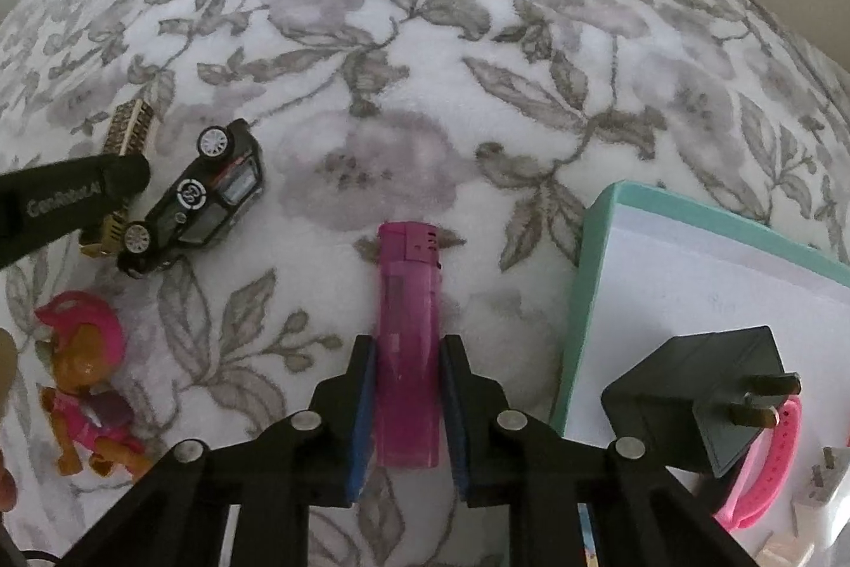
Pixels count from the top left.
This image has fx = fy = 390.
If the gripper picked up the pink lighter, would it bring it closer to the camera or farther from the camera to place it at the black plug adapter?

closer

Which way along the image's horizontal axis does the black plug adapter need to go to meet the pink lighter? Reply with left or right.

left

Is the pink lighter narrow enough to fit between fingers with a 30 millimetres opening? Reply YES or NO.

YES

